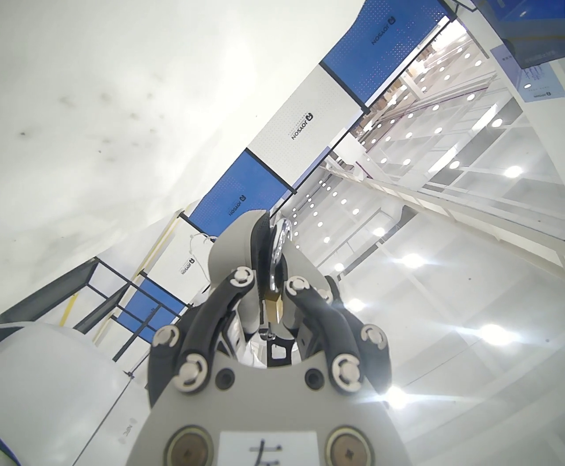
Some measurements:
How far off is the surface at column 270, row 153 from whoever took this picture? Measure in feet.

10.0 ft

Is the surface at column 148, row 35 nearer to the camera than the surface at column 141, row 255, or the other way round?

The surface at column 148, row 35

How far into the scene is the surface at column 133, row 242, counting from the camera? Measure in feet.

9.1 ft

What's the distance between the surface at column 148, row 35 and the surface at column 408, row 42? Measure in feet.

11.9 ft

Of the surface at column 397, row 300 and the surface at column 470, row 375, which is a longer way from the camera?

The surface at column 397, row 300

How far away from the viewer does the surface at column 408, row 42 sit? Measure in feet.

7.8 ft

